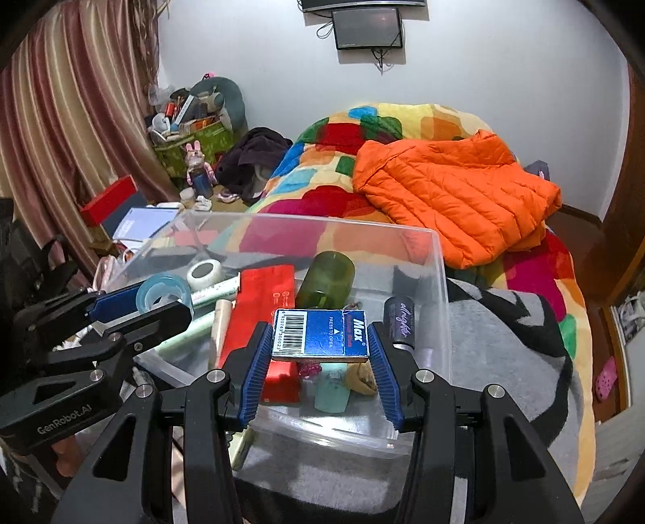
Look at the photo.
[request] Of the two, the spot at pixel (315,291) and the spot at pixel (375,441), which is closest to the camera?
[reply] the spot at pixel (375,441)
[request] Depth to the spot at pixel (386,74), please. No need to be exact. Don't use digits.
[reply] one hundred fifteen centimetres
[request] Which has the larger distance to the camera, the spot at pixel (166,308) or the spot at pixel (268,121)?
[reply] the spot at pixel (268,121)
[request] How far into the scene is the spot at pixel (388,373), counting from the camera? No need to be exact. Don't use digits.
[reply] eight centimetres
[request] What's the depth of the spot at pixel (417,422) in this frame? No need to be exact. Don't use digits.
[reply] six centimetres
